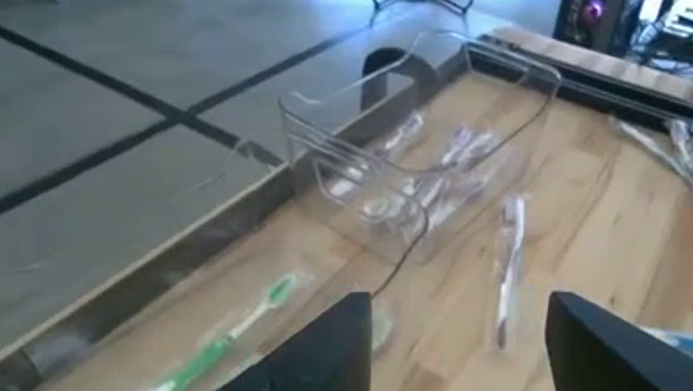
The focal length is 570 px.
> Which would the camera see as farther away: the spot at (469, 22) or the spot at (623, 331)? Return JSON.
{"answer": "spot at (469, 22)"}
> What's the depth to the spot at (338, 345) in meters? Return JSON.
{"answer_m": 0.08}
> Checking: how far is the spot at (112, 61) from my camera right now in meters? Return JSON.
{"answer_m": 2.85}
> As seen in the photo, which lies farther from the camera: the spot at (651, 23) or the spot at (340, 36)? Return JSON.
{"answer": "spot at (340, 36)"}
> Compute the depth of the spot at (676, 333) in camera coordinates. In meters, please. Return JSON.
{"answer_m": 0.42}
